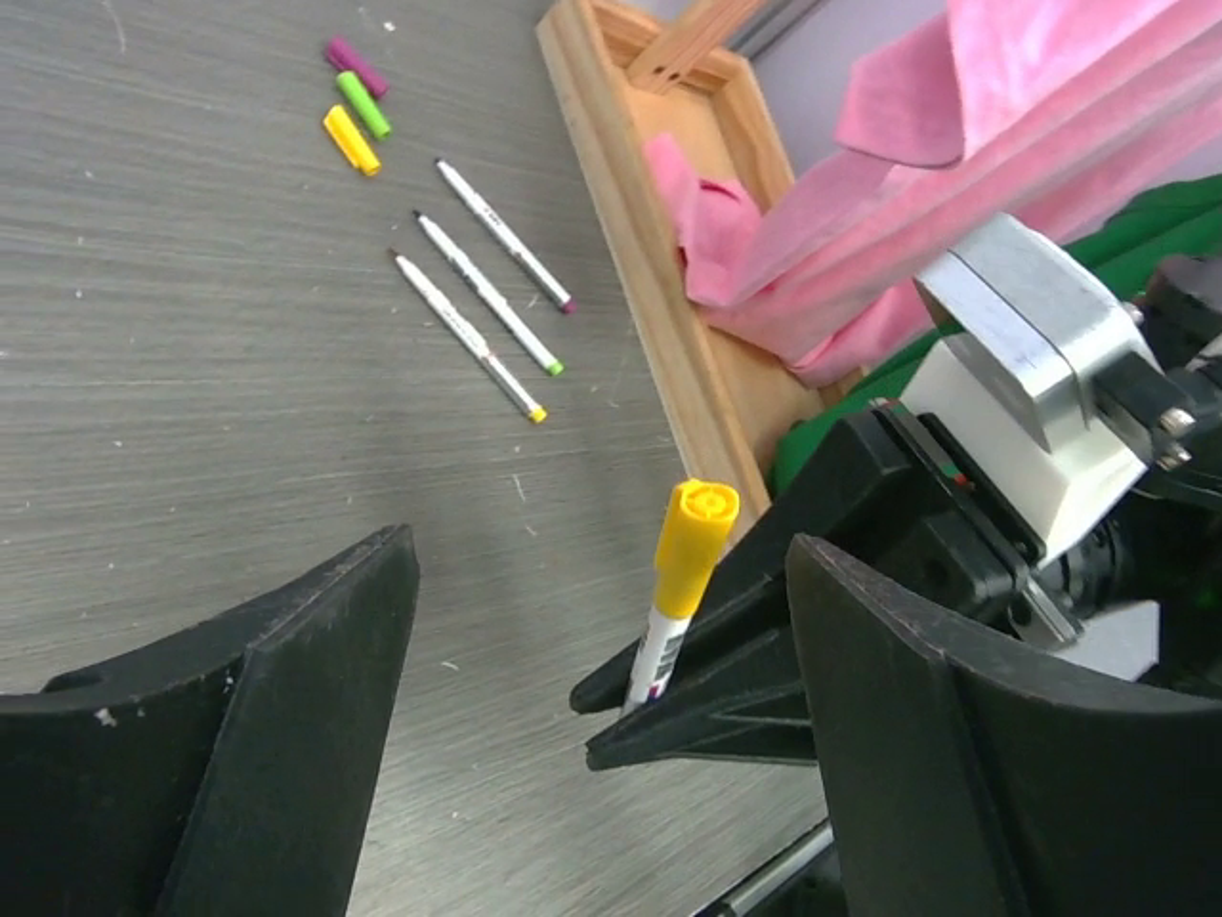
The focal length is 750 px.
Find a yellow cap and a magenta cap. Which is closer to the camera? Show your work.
Yellow cap: at (701, 511), depth: about 14.7 cm
Magenta cap: at (340, 56), depth: about 45.5 cm
Compare the depths: 14.7 < 45.5
Closer: yellow cap
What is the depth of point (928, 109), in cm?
33.2
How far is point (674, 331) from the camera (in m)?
0.545
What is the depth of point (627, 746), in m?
0.211
